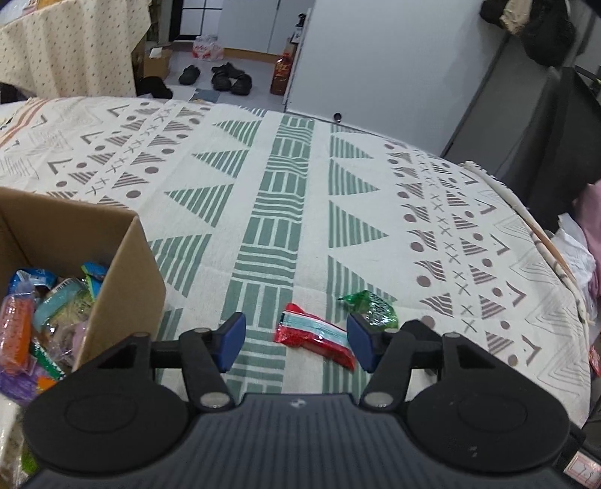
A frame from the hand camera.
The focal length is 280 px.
Is pixel x=170, y=336 more than 300 mm from where the picture was taken? (Y/N)
N
Find how much deeper pixel x=272, y=11 is than pixel x=503, y=72 in this image. In millimetres, please. Reply in plain English.
Pixel x=272, y=11 is farther from the camera than pixel x=503, y=72 by 820 mm.
Estimate how far from the lens pixel x=299, y=30 is. In millimetres, please. Reply in plain English.
Measured from the camera, pixel x=299, y=30 is 1165 mm away.
Range to pixel x=156, y=42 (millimetres)? Reply in plain English.
The range from the camera to pixel x=156, y=42 is 2019 mm.
depth from camera for pixel x=118, y=379
In millimetres, please. Reply in plain English.
Looking through the camera, pixel x=118, y=379 is about 58 mm away.
Is pixel x=74, y=238 less than 300 mm out from the lens? (Y/N)
Y
Give an estimate of the distance between pixel x=74, y=238 and pixel x=503, y=72. In millimetres, please. Reply in plain English.
The estimated distance from pixel x=503, y=72 to pixel x=74, y=238 is 1565 mm.
I'm wondering how far pixel x=118, y=379 is from pixel x=156, y=42. In millimetres, please. Reply in plain English.
The estimated distance from pixel x=118, y=379 to pixel x=156, y=42 is 3273 mm.
